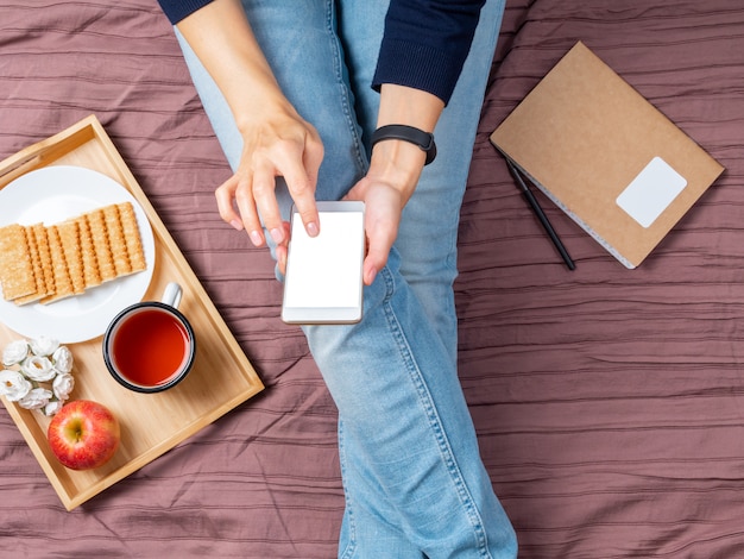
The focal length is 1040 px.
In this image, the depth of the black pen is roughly 1.168m.
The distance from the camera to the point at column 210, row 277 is 1.158m.
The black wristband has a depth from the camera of 0.978m.
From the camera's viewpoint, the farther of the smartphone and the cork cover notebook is the cork cover notebook.
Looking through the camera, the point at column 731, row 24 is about 1.194m away.
